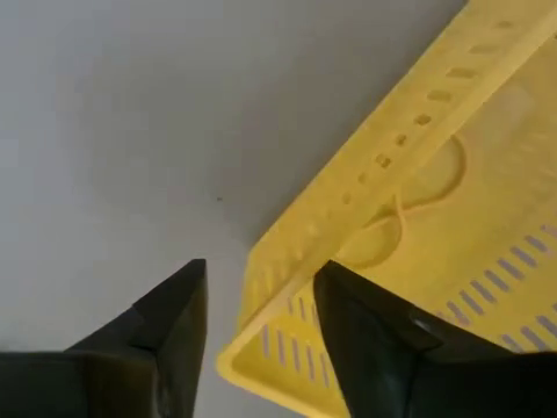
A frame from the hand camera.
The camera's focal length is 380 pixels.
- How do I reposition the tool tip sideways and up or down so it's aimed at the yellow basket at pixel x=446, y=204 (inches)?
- Right: 3.1 inches and up: 0.2 inches.
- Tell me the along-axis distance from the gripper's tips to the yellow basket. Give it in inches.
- Roughly 1.9 inches.
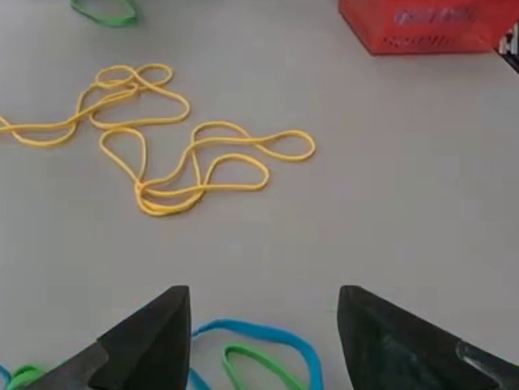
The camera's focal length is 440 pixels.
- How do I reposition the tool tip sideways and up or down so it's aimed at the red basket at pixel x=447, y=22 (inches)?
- Right: 7.2 inches and up: 3.8 inches.
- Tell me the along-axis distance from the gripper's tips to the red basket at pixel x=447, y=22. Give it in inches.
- Roughly 12.6 inches.
